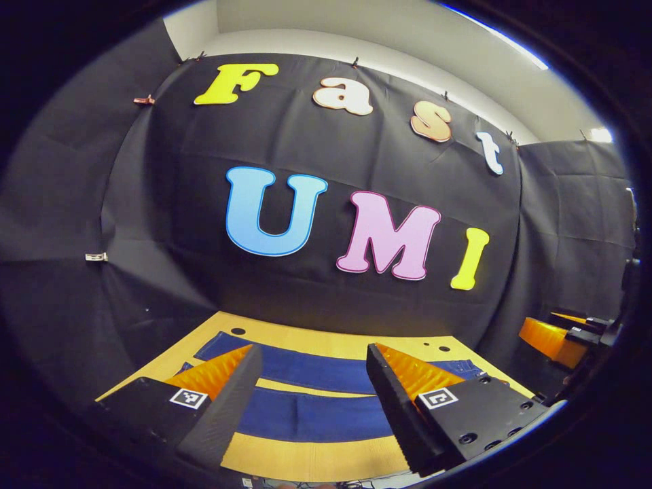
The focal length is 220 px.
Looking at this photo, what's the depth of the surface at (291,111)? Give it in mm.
670
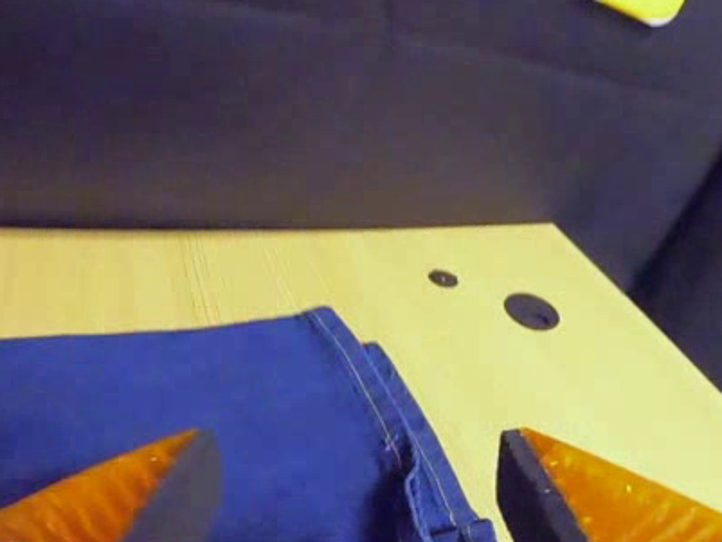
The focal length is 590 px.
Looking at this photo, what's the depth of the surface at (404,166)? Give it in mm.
402
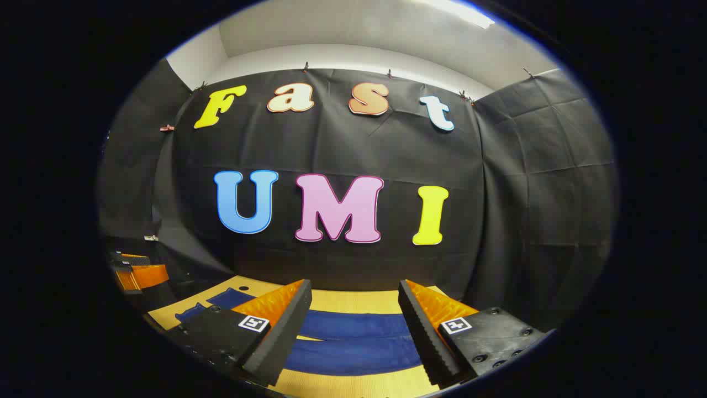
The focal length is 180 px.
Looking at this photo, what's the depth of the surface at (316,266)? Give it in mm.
760
